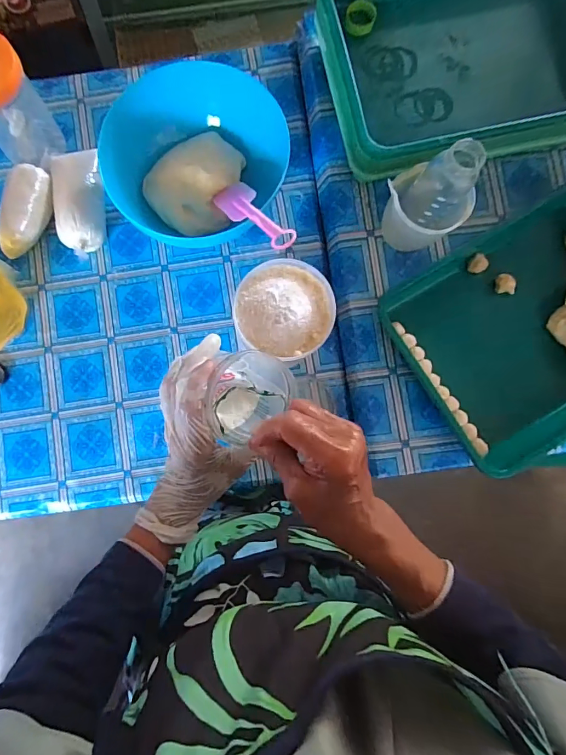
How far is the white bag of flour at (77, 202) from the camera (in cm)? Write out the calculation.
Edges: (73, 152), (84, 256)
Actual size ≈ 15.2 cm
Apparent size = sqrt((84 - 73)^2 + (256 - 152)^2) = 105 px
Focal length ≈ 410 px
Distance = focal length * actual size / apparent size = 410 * 15.2 / 105 = 59.4 cm
